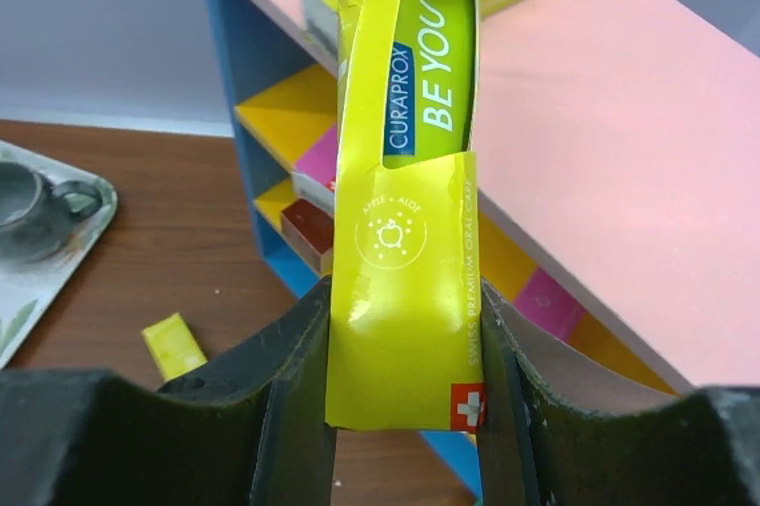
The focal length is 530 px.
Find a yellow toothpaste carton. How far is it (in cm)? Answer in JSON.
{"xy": [404, 326], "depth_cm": 10.6}
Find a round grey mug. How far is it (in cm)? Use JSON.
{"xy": [24, 219], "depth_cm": 50.9}
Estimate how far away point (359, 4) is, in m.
0.127
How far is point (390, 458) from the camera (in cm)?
53.8
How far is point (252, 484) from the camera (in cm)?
6.3
